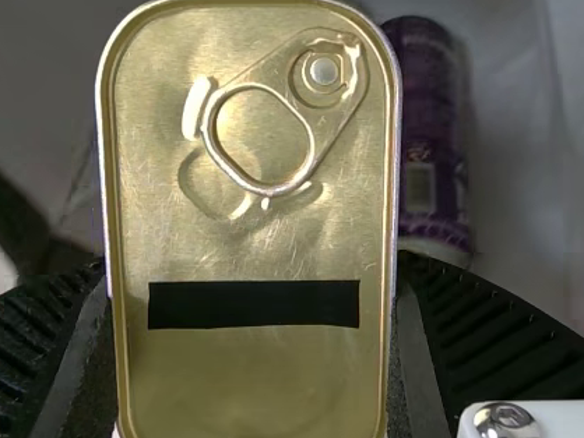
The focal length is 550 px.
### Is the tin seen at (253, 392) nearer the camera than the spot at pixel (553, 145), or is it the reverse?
the tin seen at (253, 392)

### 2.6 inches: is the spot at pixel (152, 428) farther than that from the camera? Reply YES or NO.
YES

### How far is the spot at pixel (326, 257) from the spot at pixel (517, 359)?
1.4 inches

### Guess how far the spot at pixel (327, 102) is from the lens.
3.7 inches

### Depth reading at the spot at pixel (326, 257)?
3.9 inches

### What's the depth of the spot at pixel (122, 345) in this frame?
4.0 inches

